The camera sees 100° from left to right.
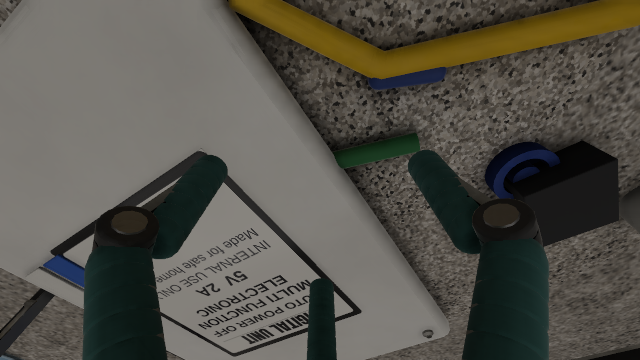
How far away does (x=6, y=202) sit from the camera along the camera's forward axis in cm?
33.2

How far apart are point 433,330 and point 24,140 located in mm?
659

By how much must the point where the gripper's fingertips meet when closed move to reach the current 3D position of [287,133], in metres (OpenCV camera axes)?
(-0.034, -0.067, 0.156)

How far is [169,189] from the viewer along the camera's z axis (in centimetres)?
9.1

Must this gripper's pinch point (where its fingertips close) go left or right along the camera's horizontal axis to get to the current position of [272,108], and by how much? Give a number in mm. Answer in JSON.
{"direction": "left", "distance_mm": 47}

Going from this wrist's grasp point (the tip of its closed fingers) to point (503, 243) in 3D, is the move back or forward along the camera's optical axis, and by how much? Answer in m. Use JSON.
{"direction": "back", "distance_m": 0.064}

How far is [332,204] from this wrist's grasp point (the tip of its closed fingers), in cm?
21.1

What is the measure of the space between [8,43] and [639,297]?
1.016m

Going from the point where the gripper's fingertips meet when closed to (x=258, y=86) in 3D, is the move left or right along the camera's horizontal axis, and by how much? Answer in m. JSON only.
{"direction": "left", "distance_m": 0.058}

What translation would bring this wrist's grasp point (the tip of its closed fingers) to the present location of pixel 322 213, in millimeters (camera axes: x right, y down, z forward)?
(4, 25, 218)

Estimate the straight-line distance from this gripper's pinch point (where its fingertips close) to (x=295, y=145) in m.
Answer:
0.175

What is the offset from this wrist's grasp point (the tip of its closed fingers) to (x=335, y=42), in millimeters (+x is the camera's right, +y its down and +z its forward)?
(15, -145, 122)

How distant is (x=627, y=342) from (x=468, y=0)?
0.889 metres

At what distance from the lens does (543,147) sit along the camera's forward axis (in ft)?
1.093

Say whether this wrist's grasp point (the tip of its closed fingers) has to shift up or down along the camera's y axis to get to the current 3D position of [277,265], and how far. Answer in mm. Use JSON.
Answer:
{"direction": "down", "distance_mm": 109}

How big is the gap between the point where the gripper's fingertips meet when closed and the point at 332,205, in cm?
21.2

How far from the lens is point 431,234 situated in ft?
1.419

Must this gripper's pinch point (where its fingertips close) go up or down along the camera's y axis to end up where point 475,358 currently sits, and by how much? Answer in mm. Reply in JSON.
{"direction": "down", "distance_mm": 16}

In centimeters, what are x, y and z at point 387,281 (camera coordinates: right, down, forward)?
(10.6, 16.0, 42.6)

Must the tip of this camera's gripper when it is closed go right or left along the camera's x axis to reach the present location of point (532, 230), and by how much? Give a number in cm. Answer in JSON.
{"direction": "right", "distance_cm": 5.1}
